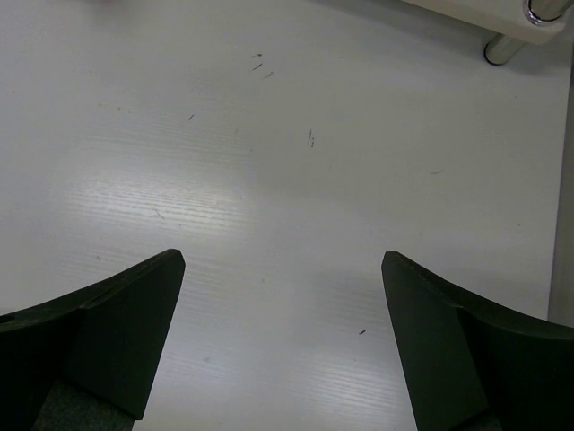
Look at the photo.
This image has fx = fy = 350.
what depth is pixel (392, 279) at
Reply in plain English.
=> Close to 136 mm.
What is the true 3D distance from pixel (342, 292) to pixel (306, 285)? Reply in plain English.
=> They're about 33 mm apart.
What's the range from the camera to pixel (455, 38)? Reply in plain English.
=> Approximately 333 mm.
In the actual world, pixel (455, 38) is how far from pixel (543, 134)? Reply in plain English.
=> They're about 122 mm apart.
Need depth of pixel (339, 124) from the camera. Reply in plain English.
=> Roughly 332 mm from the viewpoint.
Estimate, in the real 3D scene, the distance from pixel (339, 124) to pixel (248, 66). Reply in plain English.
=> Best guess: 104 mm.
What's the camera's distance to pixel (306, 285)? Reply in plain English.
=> Its depth is about 324 mm.
